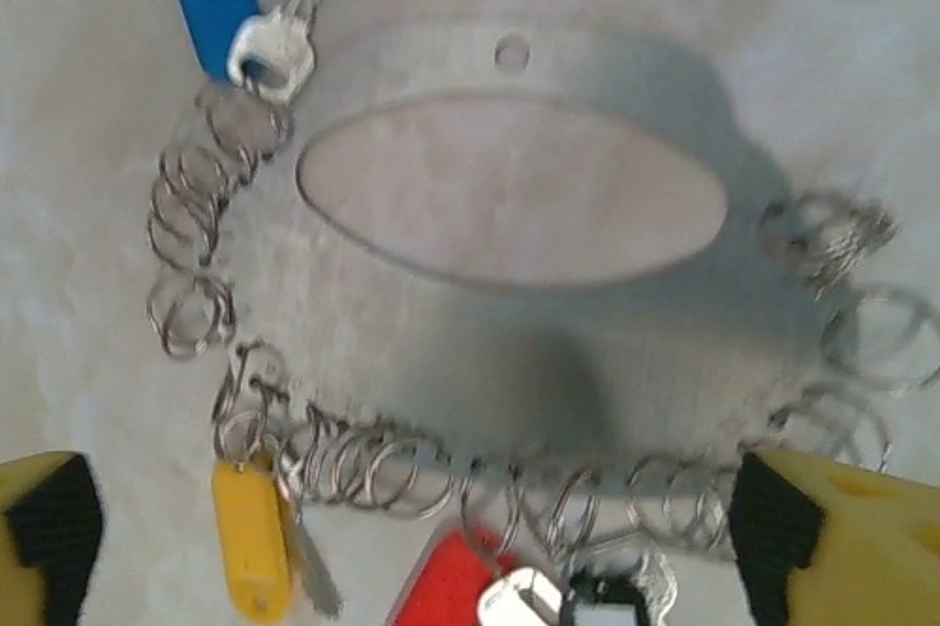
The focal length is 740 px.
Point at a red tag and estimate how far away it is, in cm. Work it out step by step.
Location: (437, 619)
Edge pixels: (413, 586), (478, 619)
Size in the image = √((478 - 413)² + (619 - 586)²) = 73 px
True size ≈ 1.9 cm
Depth = focal length × true size / size in the image = 740 × 1.9 / 73 = 19.3 cm
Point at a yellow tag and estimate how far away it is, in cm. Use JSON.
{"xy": [249, 502], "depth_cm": 20.8}
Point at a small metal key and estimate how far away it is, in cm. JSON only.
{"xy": [273, 46], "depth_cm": 21.7}
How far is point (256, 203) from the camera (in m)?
0.22
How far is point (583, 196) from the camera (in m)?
0.19
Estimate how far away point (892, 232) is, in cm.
16.8
